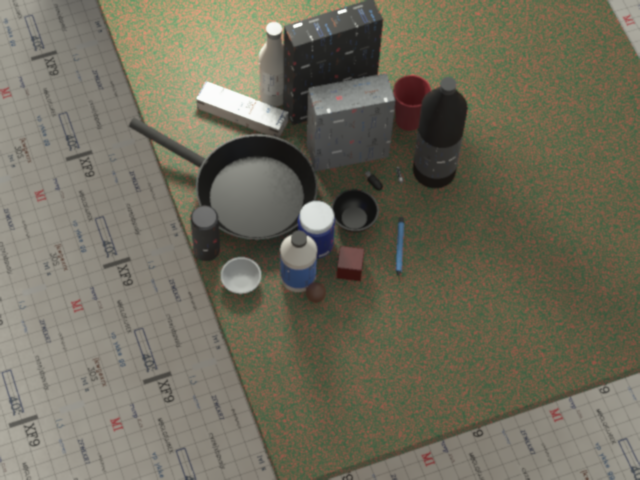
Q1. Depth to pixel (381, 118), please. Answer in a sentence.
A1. It's about 3.24 m away.

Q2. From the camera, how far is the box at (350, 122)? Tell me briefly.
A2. Close to 3.23 m.

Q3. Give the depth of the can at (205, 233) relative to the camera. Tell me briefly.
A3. 3.15 m or so.

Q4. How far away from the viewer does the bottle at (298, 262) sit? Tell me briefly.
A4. About 3.13 m from the camera.

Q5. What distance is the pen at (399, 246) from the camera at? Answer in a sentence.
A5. It's 3.27 m away.

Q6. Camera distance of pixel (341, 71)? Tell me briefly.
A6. 3.30 m, roughly.

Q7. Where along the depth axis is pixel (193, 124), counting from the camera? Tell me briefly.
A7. About 3.41 m from the camera.

